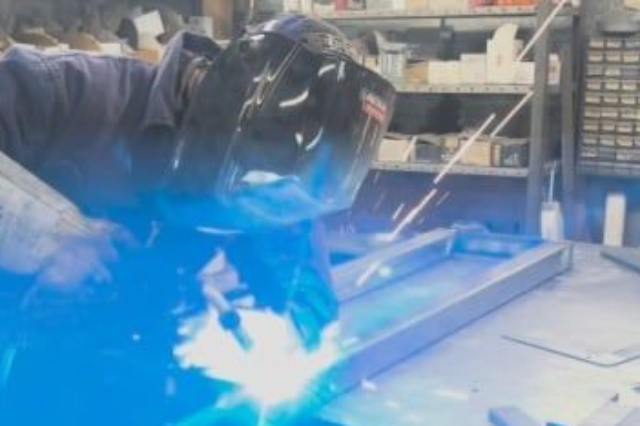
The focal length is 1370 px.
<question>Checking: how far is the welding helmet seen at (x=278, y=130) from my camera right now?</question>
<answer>1.939 m</answer>
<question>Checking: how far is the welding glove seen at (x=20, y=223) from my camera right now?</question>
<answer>1.870 m</answer>
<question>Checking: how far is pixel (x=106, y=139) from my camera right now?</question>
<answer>2.182 m</answer>
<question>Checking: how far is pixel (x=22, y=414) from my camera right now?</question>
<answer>2.058 m</answer>
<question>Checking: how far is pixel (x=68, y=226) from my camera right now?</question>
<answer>1.880 m</answer>
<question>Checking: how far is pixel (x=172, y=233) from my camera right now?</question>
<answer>2.143 m</answer>
